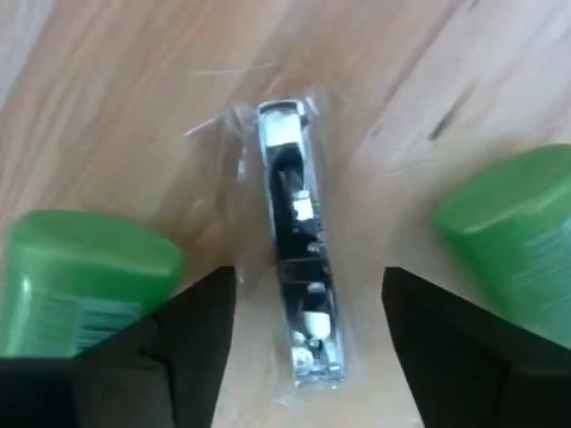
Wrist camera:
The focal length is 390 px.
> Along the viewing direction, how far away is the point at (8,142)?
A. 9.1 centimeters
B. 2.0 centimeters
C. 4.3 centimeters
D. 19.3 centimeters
A
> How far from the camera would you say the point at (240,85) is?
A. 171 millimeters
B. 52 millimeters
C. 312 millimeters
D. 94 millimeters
D
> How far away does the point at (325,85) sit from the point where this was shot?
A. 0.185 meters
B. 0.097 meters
B
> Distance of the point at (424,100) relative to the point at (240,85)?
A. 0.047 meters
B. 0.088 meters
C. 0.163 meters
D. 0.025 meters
A
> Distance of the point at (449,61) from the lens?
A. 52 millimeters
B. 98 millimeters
B
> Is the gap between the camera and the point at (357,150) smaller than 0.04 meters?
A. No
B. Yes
A
